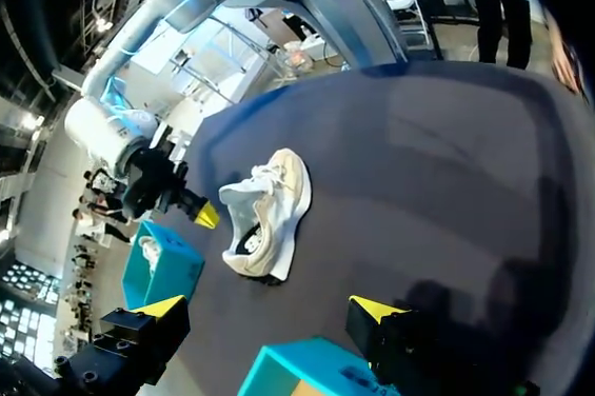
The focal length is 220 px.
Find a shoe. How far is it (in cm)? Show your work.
Position in the image: (269, 216)
Endpoints: (264, 164), (264, 277)
Size in pixels = 277 − 164 = 113 px
Real size ≈ 21.6 cm
Distance = focal length × real size ÷ size in pixels = 220 × 21.6 ÷ 113 = 42.1 cm
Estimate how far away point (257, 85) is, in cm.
274.3
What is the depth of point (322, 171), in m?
0.454
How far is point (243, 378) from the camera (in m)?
0.385
